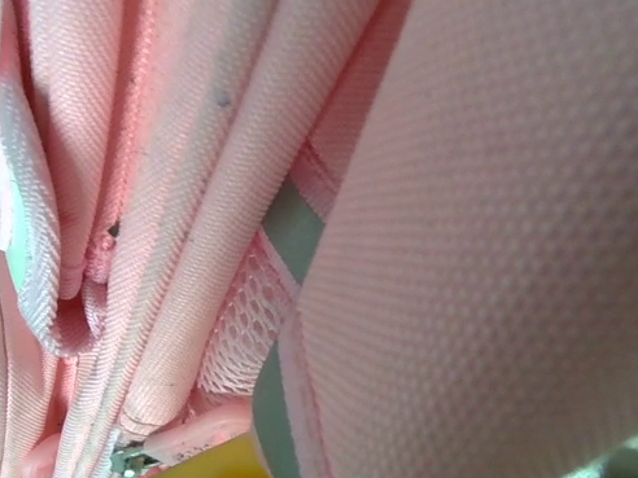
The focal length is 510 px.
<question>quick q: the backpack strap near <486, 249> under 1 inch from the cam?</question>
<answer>No.</answer>
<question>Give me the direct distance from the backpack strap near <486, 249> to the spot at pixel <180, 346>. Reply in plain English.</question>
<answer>Around 2.9 inches.</answer>
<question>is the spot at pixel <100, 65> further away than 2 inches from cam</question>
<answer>Yes.</answer>
